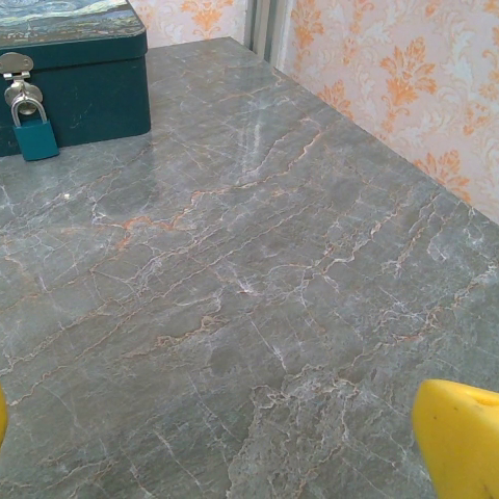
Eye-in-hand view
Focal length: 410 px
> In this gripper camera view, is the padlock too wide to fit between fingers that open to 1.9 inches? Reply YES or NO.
NO
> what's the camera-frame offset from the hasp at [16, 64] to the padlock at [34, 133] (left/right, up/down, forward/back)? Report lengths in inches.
0.0 inches to the right; 1.4 inches down; 1.0 inches forward
